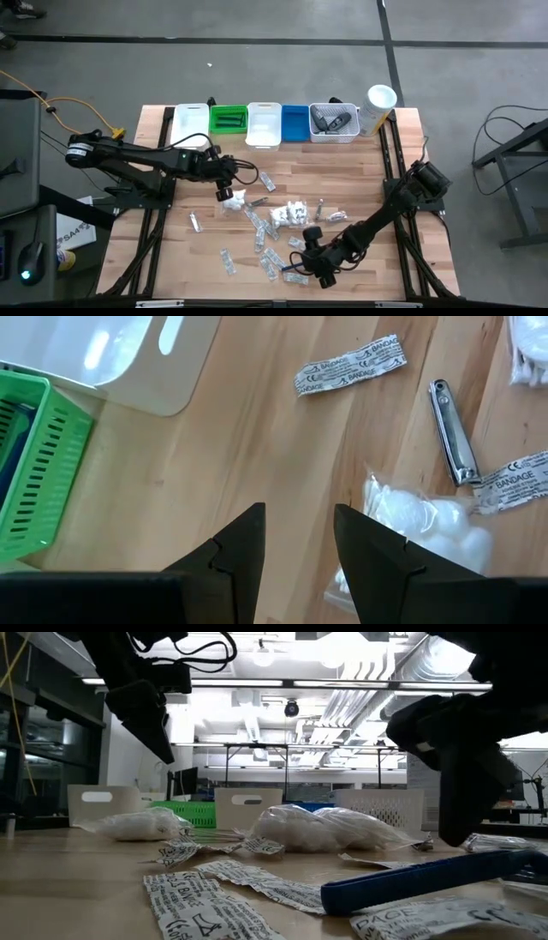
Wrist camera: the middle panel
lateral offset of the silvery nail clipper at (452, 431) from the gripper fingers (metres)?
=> right: 0.113 meters
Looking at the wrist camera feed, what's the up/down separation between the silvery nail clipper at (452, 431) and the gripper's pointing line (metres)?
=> up: 0.016 meters
